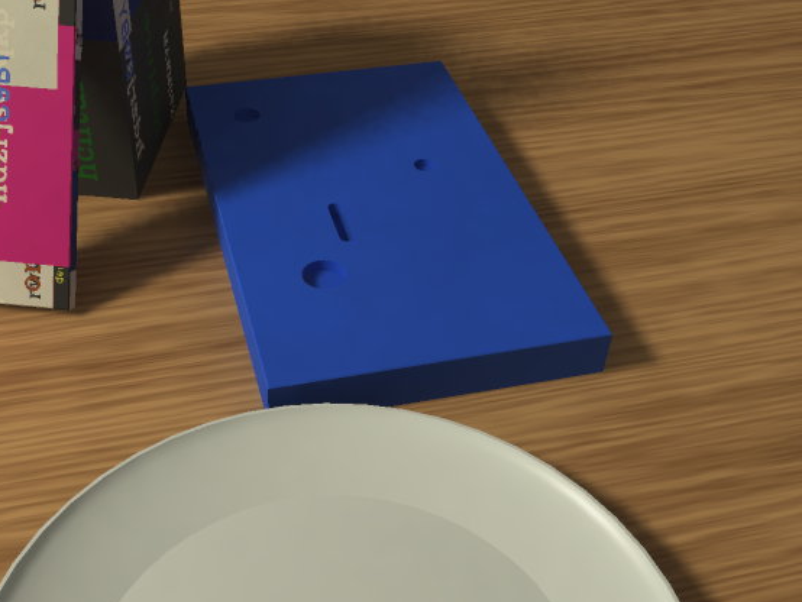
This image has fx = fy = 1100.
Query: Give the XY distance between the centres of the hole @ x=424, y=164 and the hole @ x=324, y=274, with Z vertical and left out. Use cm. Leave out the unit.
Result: 7.9
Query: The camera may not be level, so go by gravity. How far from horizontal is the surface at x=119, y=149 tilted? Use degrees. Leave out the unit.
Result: 90
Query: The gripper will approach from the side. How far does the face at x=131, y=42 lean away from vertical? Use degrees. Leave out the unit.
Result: 0
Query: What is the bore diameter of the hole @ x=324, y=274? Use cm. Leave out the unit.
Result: 1.6
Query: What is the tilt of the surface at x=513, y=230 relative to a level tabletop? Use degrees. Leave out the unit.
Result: 0
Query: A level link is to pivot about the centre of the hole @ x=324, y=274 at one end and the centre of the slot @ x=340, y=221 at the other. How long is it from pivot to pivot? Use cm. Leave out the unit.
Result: 3.1
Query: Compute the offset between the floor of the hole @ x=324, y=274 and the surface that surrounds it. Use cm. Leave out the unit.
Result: 0.5
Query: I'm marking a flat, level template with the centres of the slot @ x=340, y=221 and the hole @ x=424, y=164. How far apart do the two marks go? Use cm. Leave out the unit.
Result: 5.1
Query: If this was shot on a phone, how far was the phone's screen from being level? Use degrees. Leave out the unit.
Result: 49
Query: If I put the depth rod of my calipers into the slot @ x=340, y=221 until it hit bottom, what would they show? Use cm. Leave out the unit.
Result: 0.6
